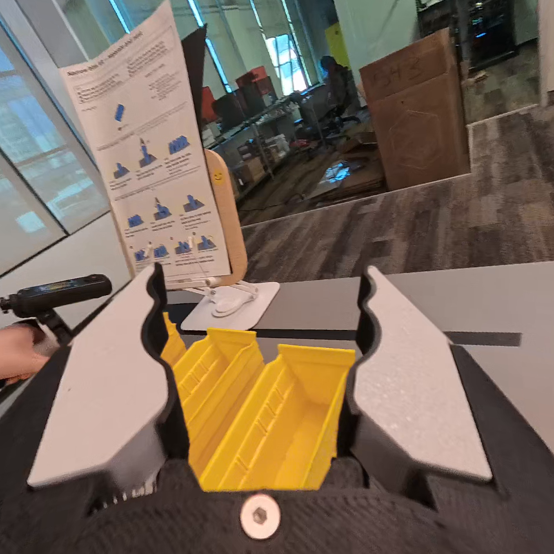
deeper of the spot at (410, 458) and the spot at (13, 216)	spot at (13, 216)
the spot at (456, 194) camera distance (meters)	2.35
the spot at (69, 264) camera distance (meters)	3.06
